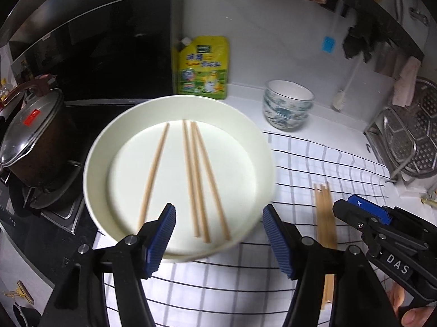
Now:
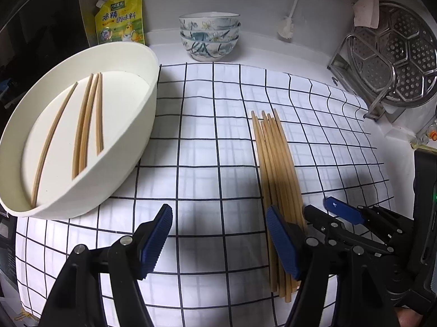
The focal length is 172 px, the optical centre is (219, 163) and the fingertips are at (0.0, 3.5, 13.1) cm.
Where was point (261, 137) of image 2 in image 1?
[318, 204]
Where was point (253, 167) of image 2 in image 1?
[313, 225]
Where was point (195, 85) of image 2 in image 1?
[278, 156]
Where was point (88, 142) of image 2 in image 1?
[204, 197]
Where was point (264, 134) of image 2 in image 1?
[320, 201]
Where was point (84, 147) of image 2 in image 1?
[201, 200]
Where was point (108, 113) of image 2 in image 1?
[217, 171]
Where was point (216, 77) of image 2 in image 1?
[292, 150]
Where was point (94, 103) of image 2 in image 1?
[199, 155]
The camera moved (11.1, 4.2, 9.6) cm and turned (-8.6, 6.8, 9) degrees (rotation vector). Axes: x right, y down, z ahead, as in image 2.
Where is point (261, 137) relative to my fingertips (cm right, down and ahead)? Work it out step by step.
Match in image 1: (318, 204)
Lens distortion: too large to triangulate
Depth by eye: about 22.6 cm
Right of the camera = (x - centre x) * depth / focal length = (261 - 219) * 22.6 / 172 = 5.5 cm
Down from the camera = (y - centre y) * depth / focal length = (137 - 163) * 22.6 / 172 = -3.4 cm
Offset = (right, down, depth) - fingertips = (5.5, -3.4, 22.6) - (0.0, 3.5, 13.1) = (5.5, -6.9, 9.5) cm
Between the fingers? no
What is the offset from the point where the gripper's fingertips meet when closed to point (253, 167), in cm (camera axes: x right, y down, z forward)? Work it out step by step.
Match in image 1: (313, 225)
Lens distortion: too large to triangulate
Depth by eye: about 20.7 cm
Right of the camera = (x - centre x) * depth / focal length = (253 - 219) * 20.7 / 172 = 4.1 cm
Down from the camera = (y - centre y) * depth / focal length = (167 - 163) * 20.7 / 172 = 0.5 cm
Offset = (right, down, depth) - fingertips = (4.1, 0.5, 20.7) - (0.0, 3.5, 13.1) = (4.1, -3.0, 7.6) cm
Between the fingers? no
